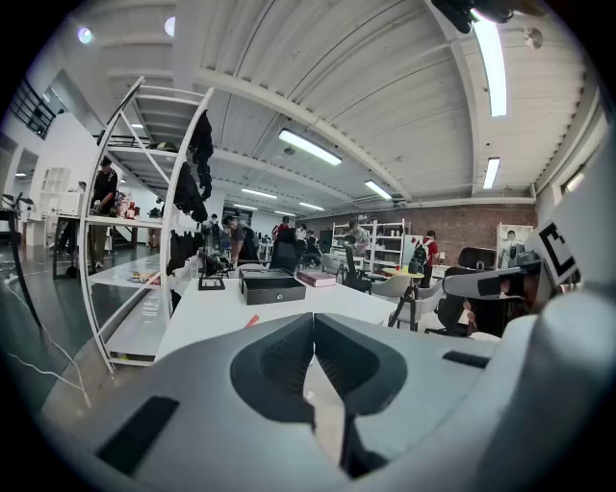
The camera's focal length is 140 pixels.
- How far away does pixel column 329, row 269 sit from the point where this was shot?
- 305.2 cm.
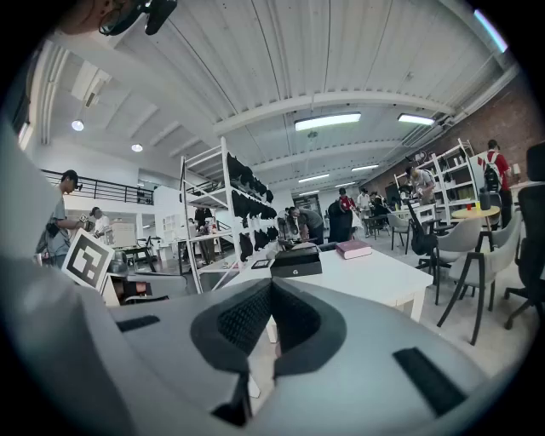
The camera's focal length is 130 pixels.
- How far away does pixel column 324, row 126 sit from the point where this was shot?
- 232.4 cm.
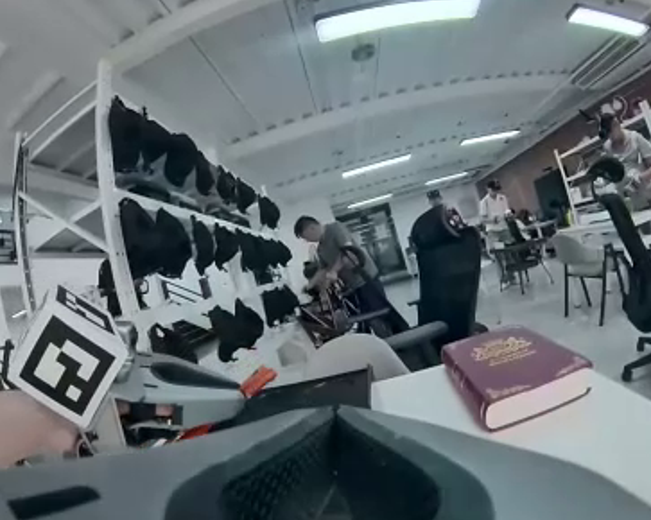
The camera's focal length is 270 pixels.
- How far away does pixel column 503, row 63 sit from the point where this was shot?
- 250.8 cm.
